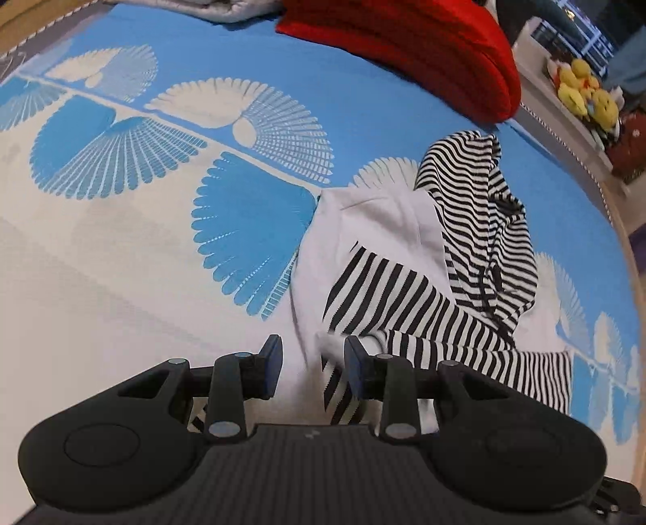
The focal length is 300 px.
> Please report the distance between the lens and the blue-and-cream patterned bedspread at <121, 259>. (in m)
0.240 meters
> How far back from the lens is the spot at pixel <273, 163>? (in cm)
33.7 centimeters
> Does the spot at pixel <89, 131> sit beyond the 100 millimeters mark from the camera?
yep
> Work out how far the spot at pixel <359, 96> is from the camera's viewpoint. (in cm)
45.7 centimeters
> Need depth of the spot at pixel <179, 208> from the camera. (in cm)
27.9 centimeters
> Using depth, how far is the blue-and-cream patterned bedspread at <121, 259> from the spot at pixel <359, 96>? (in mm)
444 millimeters
